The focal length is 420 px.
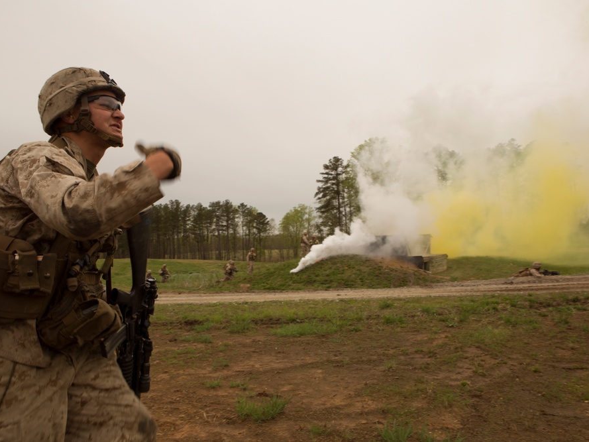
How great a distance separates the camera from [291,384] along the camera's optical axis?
5.23 m

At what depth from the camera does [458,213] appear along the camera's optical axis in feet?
114

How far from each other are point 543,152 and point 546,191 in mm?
3221

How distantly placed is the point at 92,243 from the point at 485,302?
9.72m

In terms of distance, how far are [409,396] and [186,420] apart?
2.40 meters

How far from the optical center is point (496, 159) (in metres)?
37.1

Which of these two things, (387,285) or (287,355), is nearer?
(287,355)

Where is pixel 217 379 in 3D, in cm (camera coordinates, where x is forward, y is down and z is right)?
(558, 213, -103)

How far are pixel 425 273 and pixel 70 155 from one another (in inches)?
895

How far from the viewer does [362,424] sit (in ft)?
13.1

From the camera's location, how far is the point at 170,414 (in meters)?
4.50

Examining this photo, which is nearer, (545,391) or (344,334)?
(545,391)

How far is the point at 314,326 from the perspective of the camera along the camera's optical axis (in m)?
8.55

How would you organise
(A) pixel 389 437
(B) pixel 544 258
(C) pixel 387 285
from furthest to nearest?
(B) pixel 544 258 → (C) pixel 387 285 → (A) pixel 389 437

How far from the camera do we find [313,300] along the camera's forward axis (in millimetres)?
14785

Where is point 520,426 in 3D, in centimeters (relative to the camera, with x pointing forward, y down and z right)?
(378, 188, 207)

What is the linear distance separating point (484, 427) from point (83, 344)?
11.7 feet

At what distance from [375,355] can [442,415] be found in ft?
7.32

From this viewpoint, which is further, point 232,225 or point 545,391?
point 232,225

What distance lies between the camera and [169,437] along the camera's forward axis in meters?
3.95

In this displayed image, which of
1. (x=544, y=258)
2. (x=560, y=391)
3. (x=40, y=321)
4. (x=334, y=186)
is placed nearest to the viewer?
(x=40, y=321)

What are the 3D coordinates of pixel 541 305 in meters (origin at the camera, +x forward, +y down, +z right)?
(9.36, 1.92, 5.59)

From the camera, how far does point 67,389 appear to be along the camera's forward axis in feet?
6.45
